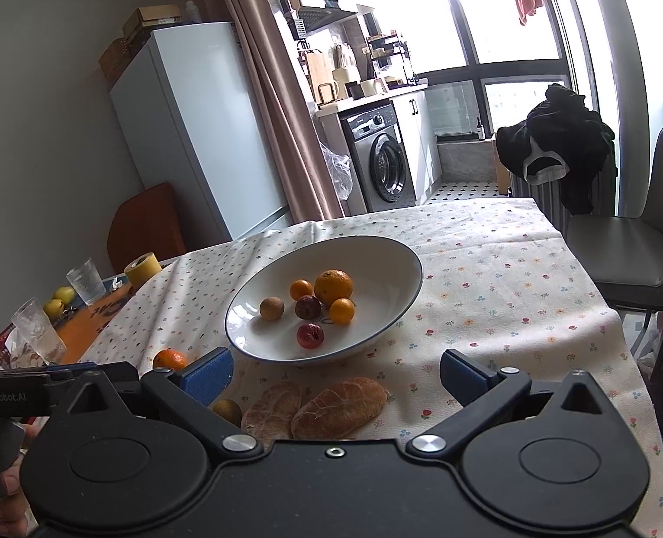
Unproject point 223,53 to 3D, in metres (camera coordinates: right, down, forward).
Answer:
(-0.421, -0.840, 1.004)

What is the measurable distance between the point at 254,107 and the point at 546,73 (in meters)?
2.217

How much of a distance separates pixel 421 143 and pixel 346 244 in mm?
2278

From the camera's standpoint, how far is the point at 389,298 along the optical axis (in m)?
0.320

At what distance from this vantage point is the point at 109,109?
109.9 centimetres

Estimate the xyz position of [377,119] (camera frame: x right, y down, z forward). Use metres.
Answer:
(0.275, -0.913, 1.804)

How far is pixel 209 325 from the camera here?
38.9 centimetres

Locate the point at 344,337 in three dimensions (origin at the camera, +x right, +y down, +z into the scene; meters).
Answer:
(0.012, 0.064, 0.299)

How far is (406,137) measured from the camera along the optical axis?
83.12 inches

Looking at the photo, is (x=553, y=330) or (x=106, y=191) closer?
(x=553, y=330)

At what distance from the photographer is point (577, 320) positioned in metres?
0.215

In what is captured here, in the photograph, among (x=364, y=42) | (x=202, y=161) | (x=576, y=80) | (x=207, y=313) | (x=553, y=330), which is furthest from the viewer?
(x=364, y=42)

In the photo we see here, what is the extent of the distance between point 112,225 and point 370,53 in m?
2.457

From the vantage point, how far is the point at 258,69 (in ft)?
3.635

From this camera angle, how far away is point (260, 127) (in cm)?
120.5

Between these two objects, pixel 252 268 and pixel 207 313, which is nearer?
pixel 207 313

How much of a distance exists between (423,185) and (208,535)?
8.323ft

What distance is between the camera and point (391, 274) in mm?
339

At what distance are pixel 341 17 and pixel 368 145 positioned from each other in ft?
3.951

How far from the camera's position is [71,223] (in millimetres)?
1044

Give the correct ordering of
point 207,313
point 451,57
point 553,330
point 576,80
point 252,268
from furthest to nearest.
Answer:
point 451,57 > point 576,80 > point 252,268 > point 207,313 > point 553,330

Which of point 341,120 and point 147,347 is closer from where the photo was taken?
point 147,347

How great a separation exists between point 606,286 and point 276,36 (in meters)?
1.477
